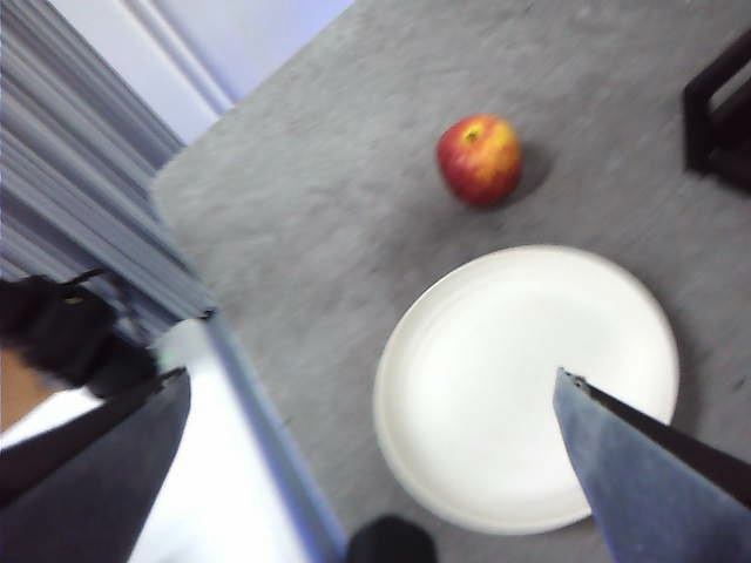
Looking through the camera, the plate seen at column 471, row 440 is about 37cm away.
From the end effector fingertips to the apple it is 34cm.
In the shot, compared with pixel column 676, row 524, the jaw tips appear higher.
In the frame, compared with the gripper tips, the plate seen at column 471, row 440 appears lower.
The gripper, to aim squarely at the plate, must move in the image down.
